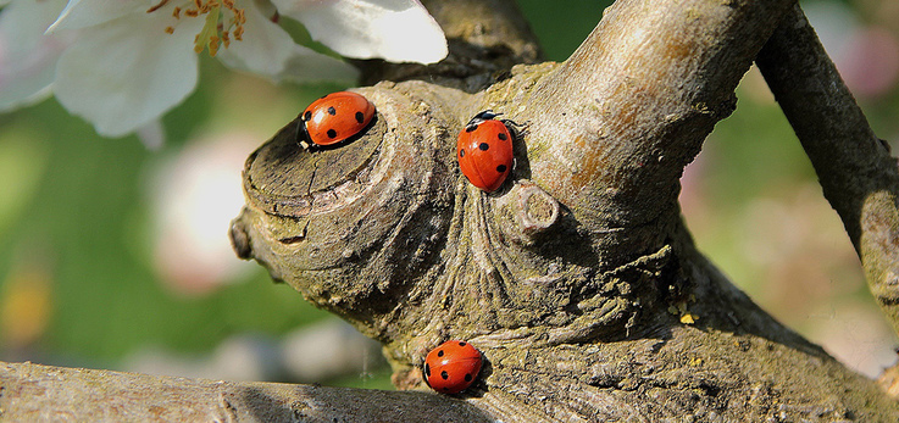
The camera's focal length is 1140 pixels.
The Euclidean distance from the red ladybug shell near (486, 151) to the white petal near (128, 72) measures 42 mm.
The red ladybug shell near (486, 151) lies at roughly 97 mm from the camera.
The z-distance from the camera to the white petal near (128, 72) is 116 mm.
From where the picture was taken, pixel (421, 117) is about 106 mm away.
Pixel (808, 117) has a depth from the camera of 105 mm.
distance from pixel (615, 323) to pixel (808, 117) is roughly 26 mm
